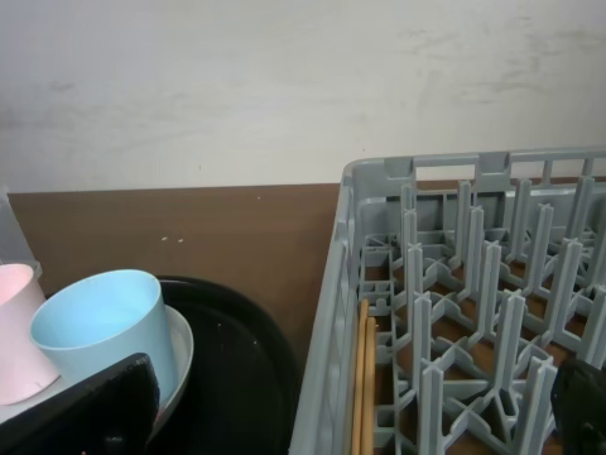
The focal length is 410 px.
To shift a digital zoom from framing the pink cup seen at (0, 365) to framing the blue cup seen at (97, 324), which horizontal direction must the view pan in the image, left or right?
Answer:
right
Which half of the frame is the worse place to drop a tool that must not touch the pink cup seen at (0, 365), right or left?
Answer:
left
Which side edge of the image is the blue cup seen at (97, 324) not close to, right or left?
Answer:
right
